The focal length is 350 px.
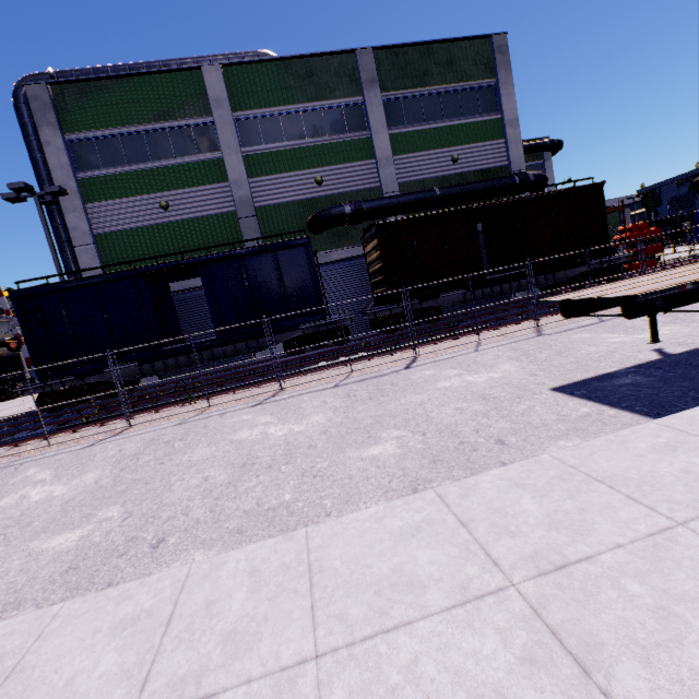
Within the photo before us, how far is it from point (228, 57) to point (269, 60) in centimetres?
230

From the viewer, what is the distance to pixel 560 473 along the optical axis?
3186 millimetres

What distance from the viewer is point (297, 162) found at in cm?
1877

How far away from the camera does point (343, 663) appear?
6.28ft

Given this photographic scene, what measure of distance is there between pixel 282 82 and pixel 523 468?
71.7 ft

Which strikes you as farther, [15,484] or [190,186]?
[190,186]

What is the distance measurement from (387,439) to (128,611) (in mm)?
4045

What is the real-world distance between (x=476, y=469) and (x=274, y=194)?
18212 mm

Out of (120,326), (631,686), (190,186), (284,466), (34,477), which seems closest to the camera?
(631,686)

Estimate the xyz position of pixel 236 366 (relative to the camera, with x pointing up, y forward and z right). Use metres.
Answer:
(-0.80, 16.58, -5.36)

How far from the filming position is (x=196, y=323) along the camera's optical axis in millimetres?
18859

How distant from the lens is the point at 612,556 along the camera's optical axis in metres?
2.22

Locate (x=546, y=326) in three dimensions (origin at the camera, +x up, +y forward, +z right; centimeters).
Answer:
(75, 1120, 631)

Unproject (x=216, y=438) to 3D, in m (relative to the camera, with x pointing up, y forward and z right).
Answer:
(-1.93, 7.58, -2.88)

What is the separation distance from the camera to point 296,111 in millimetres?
18578

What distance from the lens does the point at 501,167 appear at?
20.8 metres

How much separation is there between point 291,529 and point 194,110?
20949 millimetres

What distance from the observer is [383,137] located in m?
19.2

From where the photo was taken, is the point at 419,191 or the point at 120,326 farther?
the point at 419,191

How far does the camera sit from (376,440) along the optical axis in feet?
19.6

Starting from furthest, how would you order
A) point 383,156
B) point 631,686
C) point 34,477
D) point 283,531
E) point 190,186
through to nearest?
point 383,156, point 190,186, point 34,477, point 283,531, point 631,686

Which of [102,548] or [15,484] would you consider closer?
[102,548]

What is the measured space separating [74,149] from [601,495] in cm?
2371
